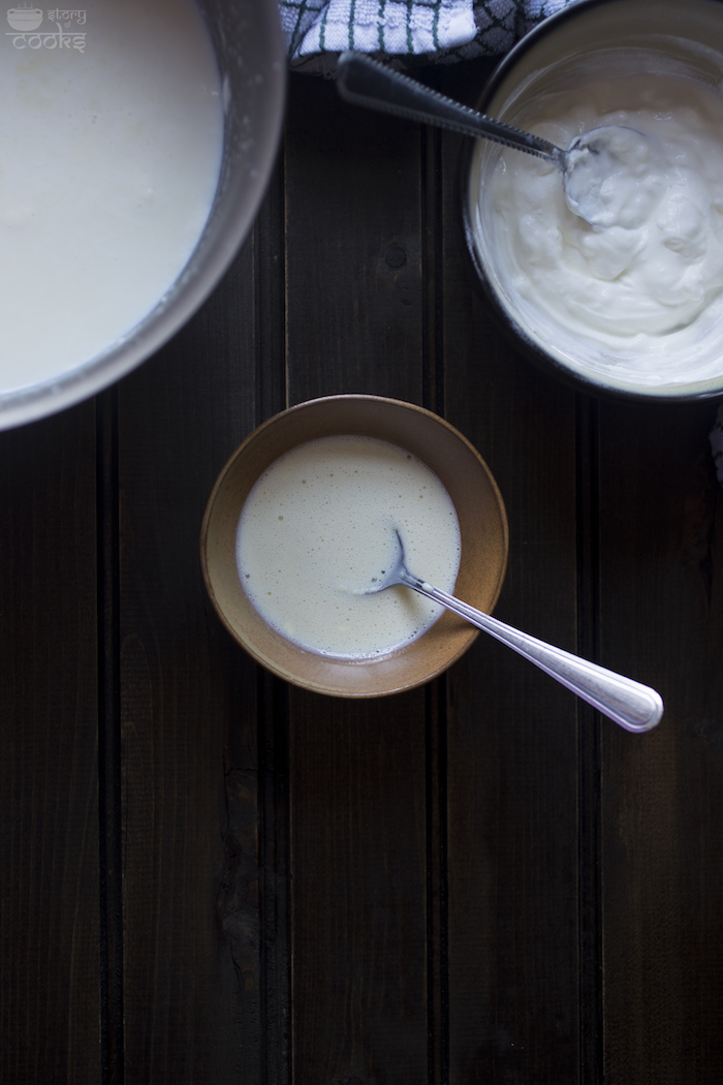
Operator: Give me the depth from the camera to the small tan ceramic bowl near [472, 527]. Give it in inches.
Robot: approx. 18.3 inches
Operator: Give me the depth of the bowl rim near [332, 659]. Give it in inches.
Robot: approx. 18.4 inches
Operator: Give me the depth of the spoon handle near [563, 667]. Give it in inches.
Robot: approx. 16.2 inches
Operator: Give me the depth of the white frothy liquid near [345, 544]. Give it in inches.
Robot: approx. 18.4 inches
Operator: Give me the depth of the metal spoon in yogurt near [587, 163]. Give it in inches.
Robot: approx. 17.9 inches
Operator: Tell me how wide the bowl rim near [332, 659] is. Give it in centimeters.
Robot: approx. 12.0 centimeters
